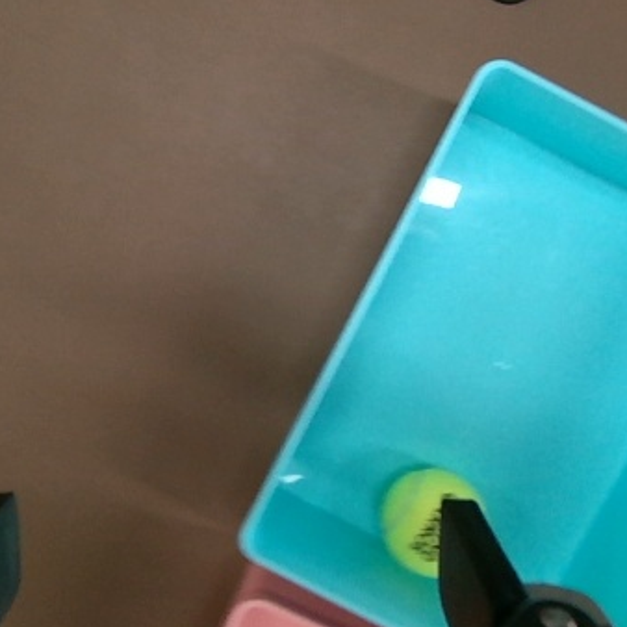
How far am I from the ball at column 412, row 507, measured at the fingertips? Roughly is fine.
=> 0.33 metres
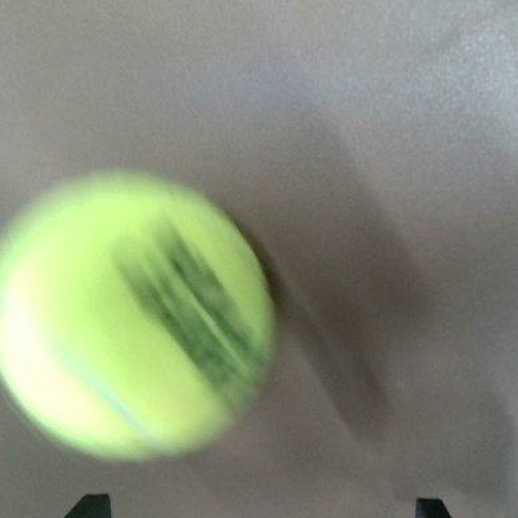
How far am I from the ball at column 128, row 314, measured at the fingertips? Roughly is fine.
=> 0.08 metres
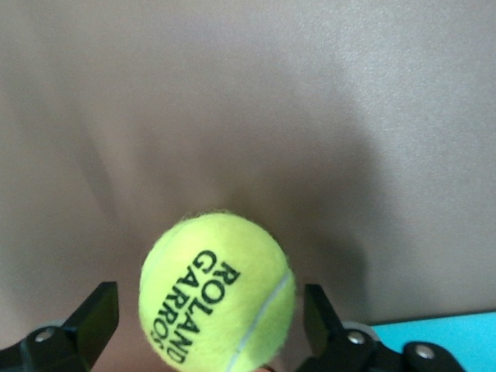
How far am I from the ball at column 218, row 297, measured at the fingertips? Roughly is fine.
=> 0.05 metres
